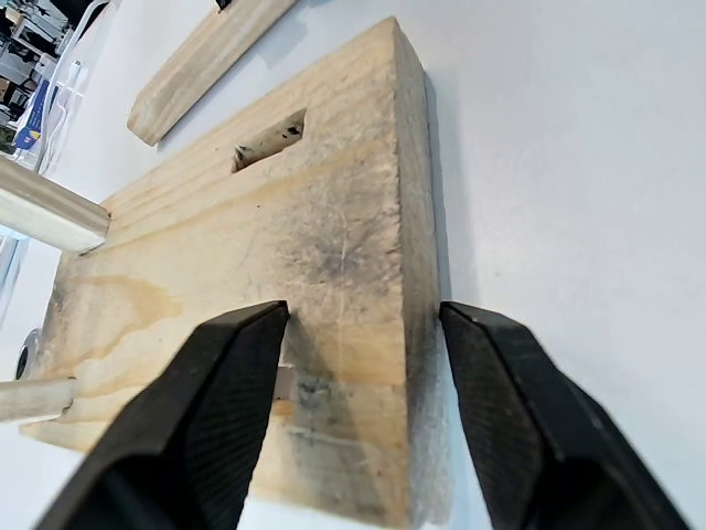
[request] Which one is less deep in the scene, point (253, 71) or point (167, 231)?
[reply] point (167, 231)
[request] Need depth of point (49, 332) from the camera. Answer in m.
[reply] 0.203m
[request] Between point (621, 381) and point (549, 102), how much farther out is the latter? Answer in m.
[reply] 0.023m
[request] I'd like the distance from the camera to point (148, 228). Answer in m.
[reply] 0.162m
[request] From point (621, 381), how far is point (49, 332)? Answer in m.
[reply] 0.280m
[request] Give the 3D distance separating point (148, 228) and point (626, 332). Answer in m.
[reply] 0.190m
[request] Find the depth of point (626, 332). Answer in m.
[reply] 0.081m
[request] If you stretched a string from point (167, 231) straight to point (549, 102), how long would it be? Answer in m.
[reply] 0.157m
